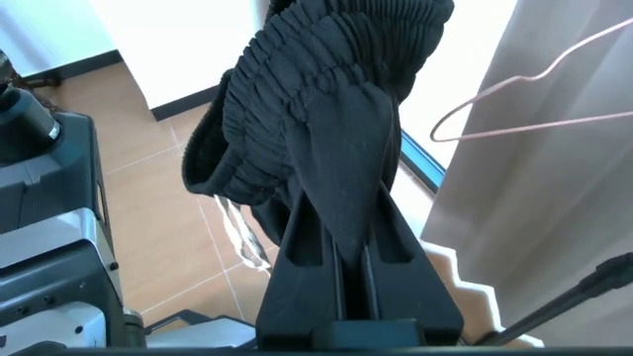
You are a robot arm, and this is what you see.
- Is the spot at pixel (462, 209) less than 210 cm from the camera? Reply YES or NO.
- YES.
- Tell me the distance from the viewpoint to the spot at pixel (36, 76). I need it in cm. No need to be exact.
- 202 cm, roughly.
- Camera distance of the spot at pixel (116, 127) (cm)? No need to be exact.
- The depth is 180 cm.
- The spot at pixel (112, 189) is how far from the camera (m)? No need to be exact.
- The depth is 1.52 m.
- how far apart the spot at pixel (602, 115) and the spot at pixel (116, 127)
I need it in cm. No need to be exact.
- Best guess: 206 cm.
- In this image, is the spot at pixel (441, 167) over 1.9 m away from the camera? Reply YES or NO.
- NO.
